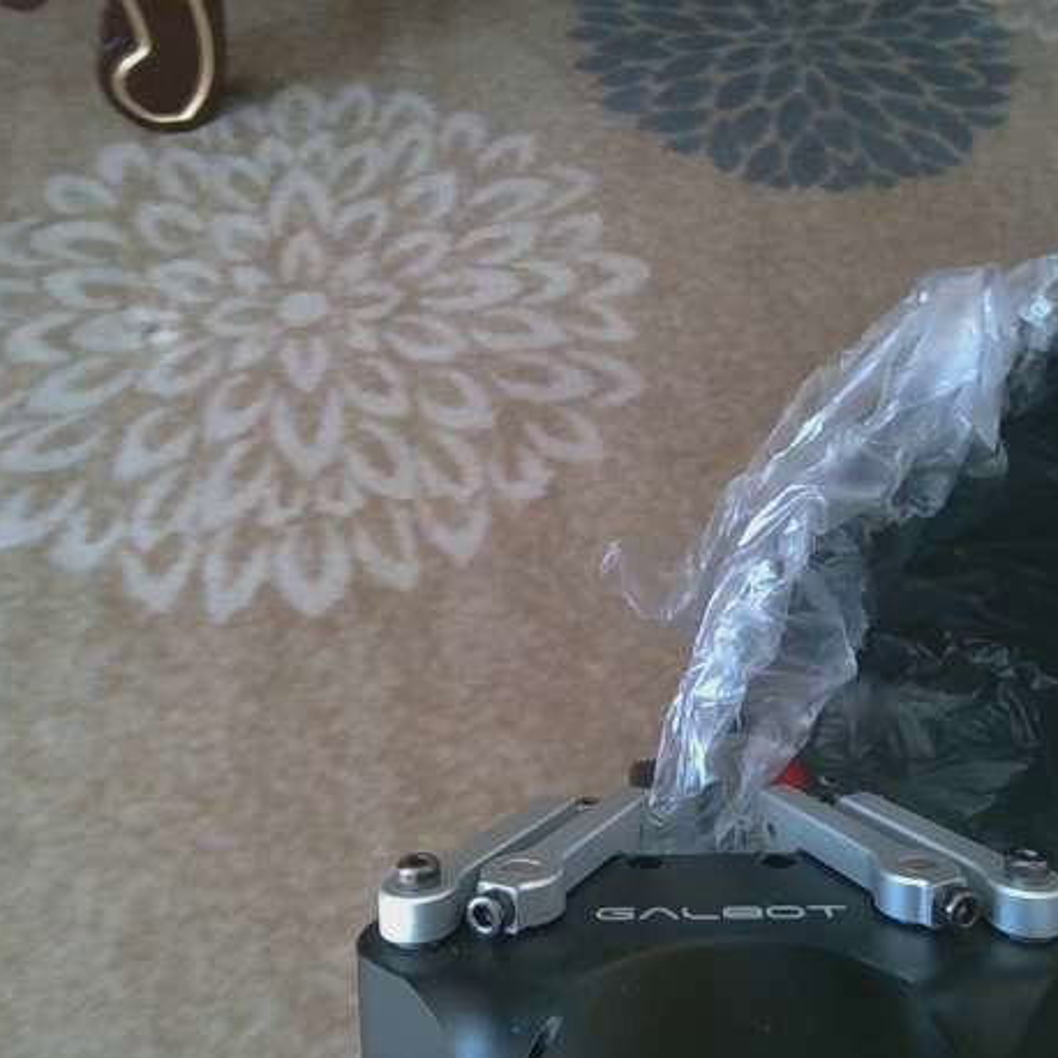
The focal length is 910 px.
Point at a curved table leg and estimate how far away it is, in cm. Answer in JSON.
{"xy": [160, 70], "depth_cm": 62.6}
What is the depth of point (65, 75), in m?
0.679
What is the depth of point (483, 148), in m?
0.673
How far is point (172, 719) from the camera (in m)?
0.464
